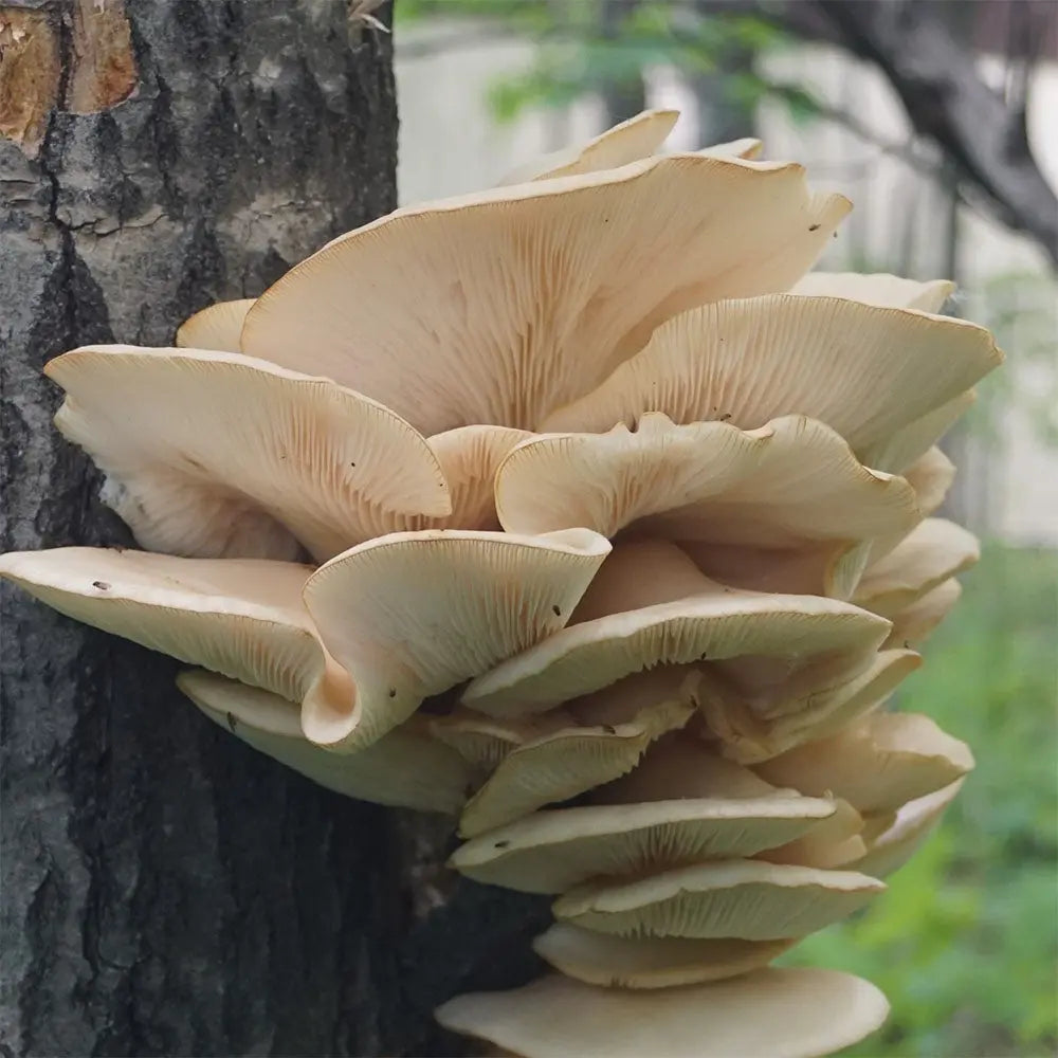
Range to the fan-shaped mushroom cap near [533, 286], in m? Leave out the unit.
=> 0.385
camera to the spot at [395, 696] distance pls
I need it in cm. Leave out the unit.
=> 38.2
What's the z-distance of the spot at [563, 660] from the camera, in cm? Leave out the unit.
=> 36.9
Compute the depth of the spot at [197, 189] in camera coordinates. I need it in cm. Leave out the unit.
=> 42.3
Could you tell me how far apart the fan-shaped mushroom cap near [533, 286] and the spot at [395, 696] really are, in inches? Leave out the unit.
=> 4.0
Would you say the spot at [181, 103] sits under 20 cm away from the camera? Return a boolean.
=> False
